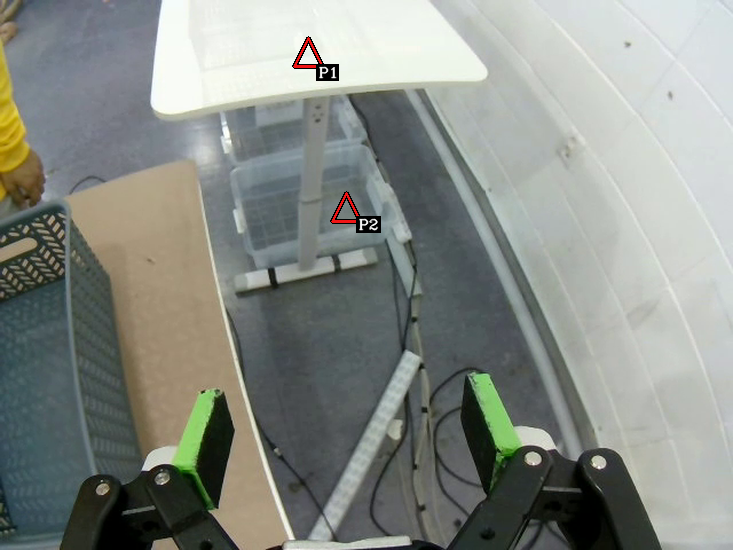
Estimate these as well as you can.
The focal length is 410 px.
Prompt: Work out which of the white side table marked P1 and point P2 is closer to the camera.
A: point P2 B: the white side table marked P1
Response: B

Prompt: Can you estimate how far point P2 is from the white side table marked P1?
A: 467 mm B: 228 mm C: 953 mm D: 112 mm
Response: C

